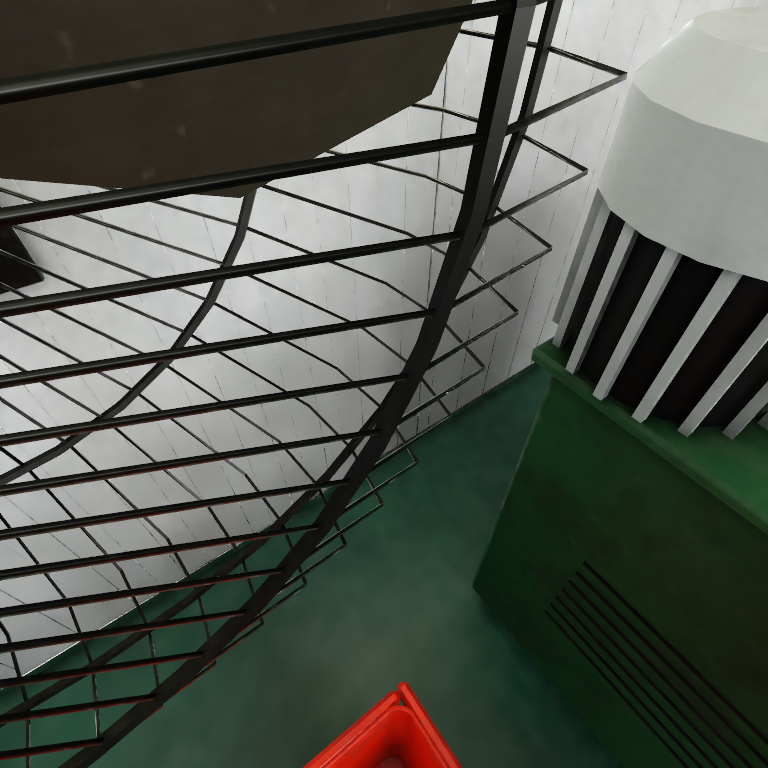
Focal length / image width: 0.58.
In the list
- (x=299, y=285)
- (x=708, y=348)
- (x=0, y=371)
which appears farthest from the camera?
(x=299, y=285)

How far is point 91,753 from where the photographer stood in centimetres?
14.7

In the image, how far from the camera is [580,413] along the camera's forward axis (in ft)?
1.730

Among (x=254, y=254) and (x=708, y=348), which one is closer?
(x=708, y=348)

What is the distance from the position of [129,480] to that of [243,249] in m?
0.467

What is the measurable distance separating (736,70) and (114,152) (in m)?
0.352

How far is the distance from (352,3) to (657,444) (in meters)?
0.432

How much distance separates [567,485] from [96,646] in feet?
3.545

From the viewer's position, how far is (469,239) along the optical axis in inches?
4.04

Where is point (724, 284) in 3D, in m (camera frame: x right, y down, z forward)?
(0.245, -0.072, 0.331)

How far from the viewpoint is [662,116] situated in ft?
1.038

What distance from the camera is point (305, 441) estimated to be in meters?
0.113

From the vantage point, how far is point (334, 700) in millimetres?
961

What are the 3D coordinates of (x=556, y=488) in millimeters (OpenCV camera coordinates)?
(234, 142, 626)

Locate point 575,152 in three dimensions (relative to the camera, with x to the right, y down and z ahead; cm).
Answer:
(42.2, -51.0, 101.5)

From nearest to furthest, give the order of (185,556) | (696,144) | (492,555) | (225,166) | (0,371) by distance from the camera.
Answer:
(225,166), (696,144), (0,371), (492,555), (185,556)

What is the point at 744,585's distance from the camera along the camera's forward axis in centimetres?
44.8

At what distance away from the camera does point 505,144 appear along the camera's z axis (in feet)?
2.860

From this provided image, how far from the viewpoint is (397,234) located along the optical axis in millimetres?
848

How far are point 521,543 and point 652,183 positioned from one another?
602 millimetres

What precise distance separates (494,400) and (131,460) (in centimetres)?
107.8

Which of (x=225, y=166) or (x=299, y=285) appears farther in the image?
(x=299, y=285)

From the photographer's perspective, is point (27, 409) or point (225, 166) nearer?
point (225, 166)
